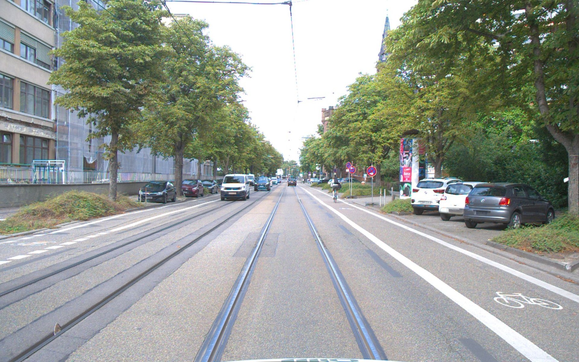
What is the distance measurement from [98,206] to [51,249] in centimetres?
997

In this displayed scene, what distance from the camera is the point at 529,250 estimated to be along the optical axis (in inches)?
399

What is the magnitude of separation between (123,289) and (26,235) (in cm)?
940

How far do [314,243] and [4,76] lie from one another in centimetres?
3510

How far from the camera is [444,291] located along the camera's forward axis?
6.73m

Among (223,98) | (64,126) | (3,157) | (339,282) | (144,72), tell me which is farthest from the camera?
(64,126)

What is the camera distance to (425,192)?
2154 cm

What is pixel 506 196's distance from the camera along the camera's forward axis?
49.4 feet

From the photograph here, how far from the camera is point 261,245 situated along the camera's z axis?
1123 centimetres

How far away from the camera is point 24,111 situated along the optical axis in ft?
137

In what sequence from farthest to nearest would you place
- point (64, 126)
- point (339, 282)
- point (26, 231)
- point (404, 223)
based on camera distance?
1. point (64, 126)
2. point (404, 223)
3. point (26, 231)
4. point (339, 282)

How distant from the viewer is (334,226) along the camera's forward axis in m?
16.1

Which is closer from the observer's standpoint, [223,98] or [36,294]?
[36,294]

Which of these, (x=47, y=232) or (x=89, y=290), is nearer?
(x=89, y=290)

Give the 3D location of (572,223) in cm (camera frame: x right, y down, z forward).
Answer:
(759, 118, 1331)

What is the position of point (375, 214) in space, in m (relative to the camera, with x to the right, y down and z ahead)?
(3.70, 1.58, 22.09)

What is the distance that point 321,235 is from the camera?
13394mm

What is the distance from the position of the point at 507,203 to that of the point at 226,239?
867 cm

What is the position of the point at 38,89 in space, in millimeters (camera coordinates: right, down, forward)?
(-22675, -7475, 43109)

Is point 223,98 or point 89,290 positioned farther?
point 223,98

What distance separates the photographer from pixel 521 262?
9.63 metres

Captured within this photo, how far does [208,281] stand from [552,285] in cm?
522

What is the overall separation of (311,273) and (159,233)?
684 centimetres
